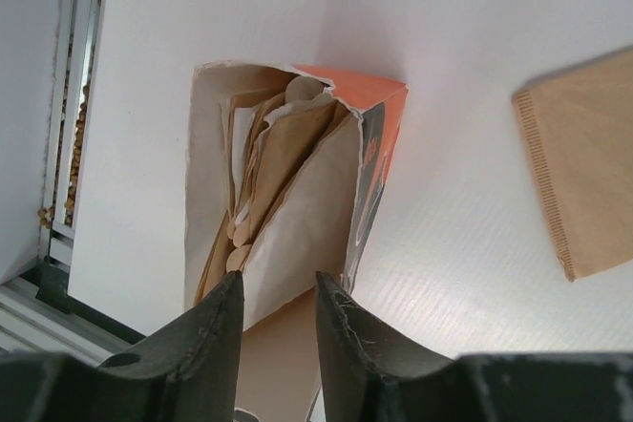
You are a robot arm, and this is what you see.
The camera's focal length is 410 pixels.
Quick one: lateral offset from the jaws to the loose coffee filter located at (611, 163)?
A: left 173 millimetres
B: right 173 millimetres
B
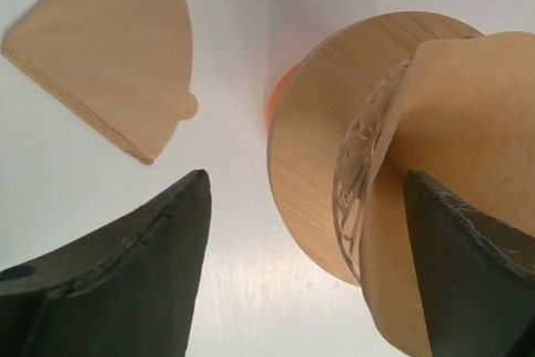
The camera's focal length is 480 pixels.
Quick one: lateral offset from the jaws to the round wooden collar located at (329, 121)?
Right 9 millimetres
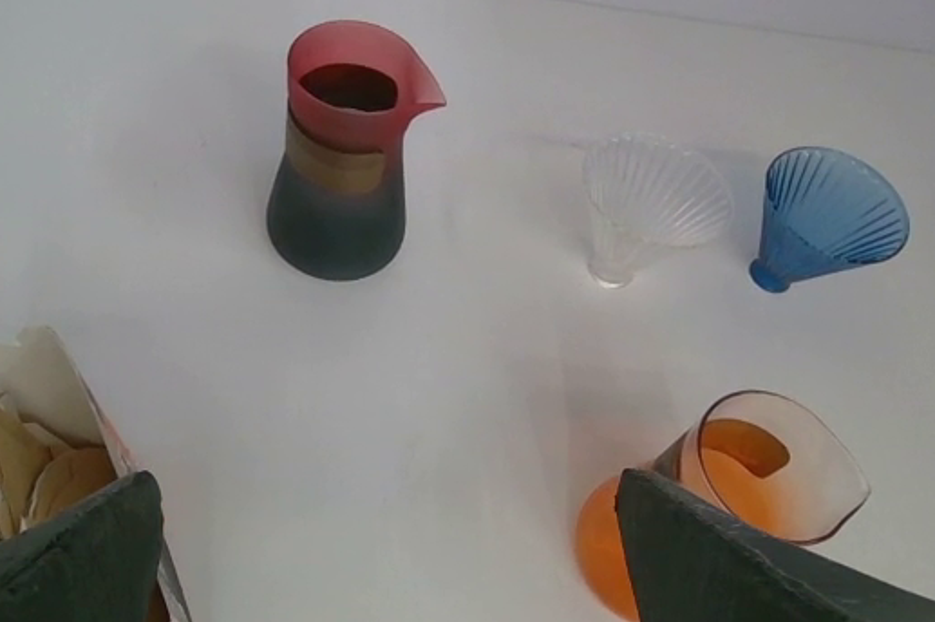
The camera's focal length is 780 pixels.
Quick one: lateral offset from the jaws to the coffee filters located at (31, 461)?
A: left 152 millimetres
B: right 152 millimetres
A
